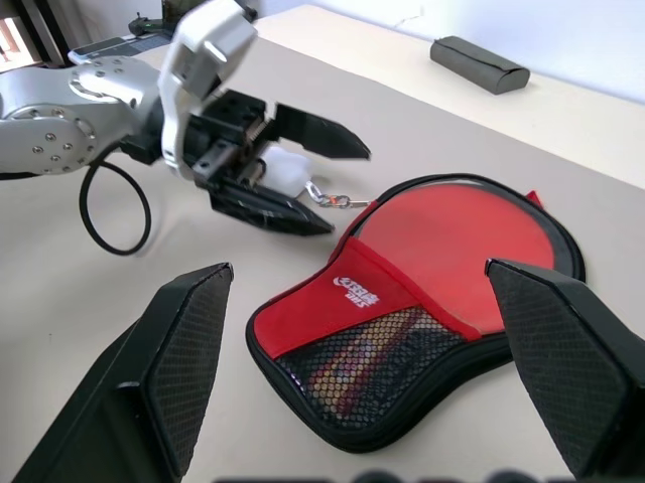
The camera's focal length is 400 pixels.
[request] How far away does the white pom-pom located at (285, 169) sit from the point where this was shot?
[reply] 37.6 centimetres
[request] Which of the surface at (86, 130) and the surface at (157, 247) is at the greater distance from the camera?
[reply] The surface at (157, 247)
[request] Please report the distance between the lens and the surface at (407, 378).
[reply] 24.1 centimetres
